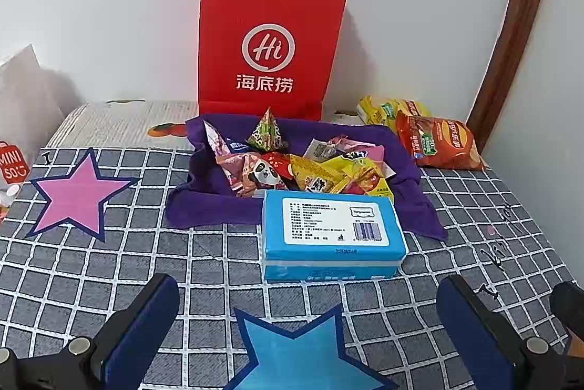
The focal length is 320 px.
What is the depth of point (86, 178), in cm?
39.6
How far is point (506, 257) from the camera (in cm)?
42.3
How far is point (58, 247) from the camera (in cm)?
30.1
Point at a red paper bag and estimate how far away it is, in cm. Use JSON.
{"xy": [267, 28], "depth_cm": 45.4}
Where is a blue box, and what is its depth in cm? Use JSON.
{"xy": [314, 237], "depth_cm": 32.8}
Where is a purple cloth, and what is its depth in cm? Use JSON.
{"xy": [206, 199], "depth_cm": 37.3}
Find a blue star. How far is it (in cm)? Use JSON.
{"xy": [300, 377], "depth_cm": 25.8}
